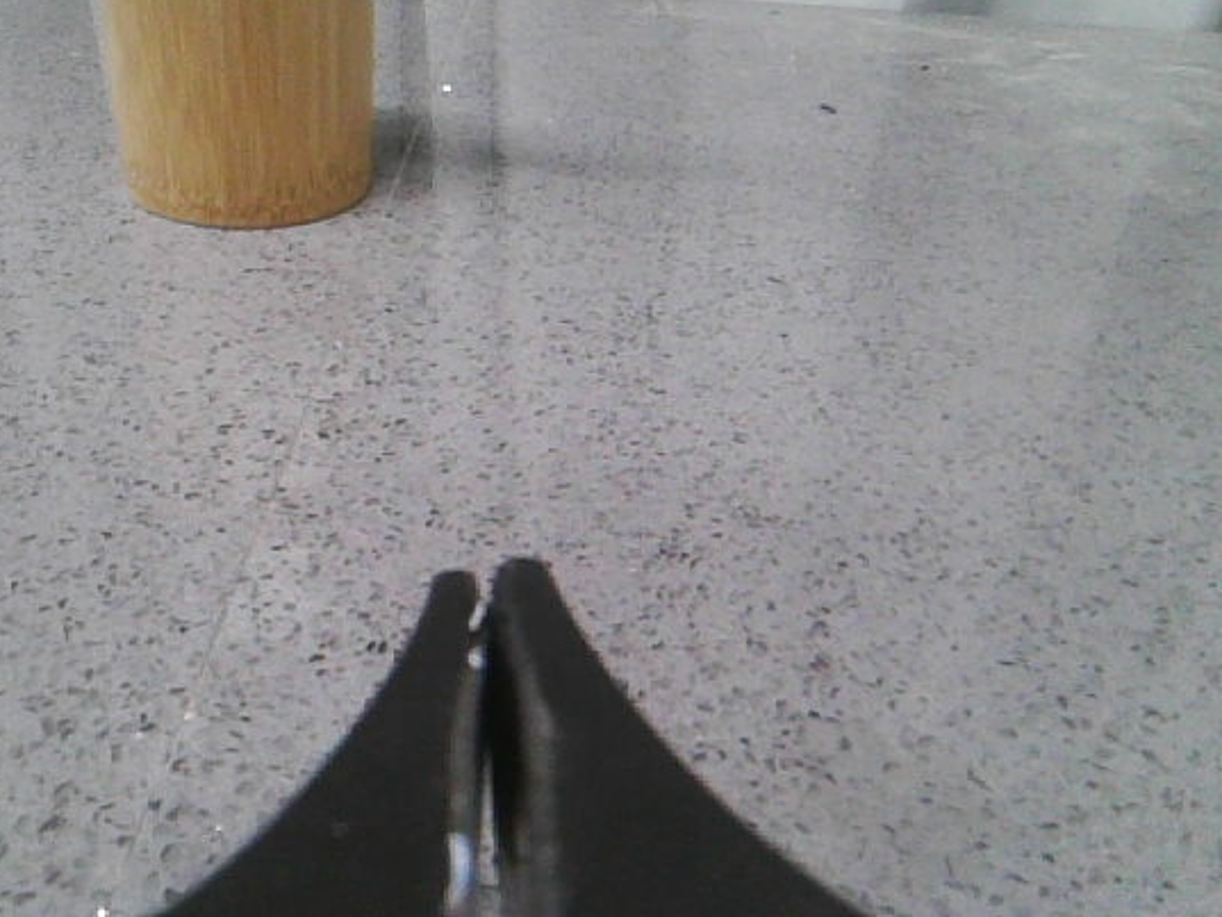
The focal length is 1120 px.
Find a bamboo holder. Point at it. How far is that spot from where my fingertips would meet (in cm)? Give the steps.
Where the fingertips would meet: pixel (515, 652), depth ≈ 11.7 cm
Bamboo holder: pixel (226, 17), depth ≈ 30.7 cm
Forward = object depth - fingertip depth = 30.7 - 11.7 = 19.0 cm
Right of the fingertips ≈ -7.4 cm
Down from the fingertips ≈ -12.1 cm
Straight-line distance = √(forward² + right² + down²) = √(19.0² + (-7.4)² + (-12.1)²) = 23.7 cm
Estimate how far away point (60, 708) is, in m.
0.182
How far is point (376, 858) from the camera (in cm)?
6.6
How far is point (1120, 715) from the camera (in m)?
0.192
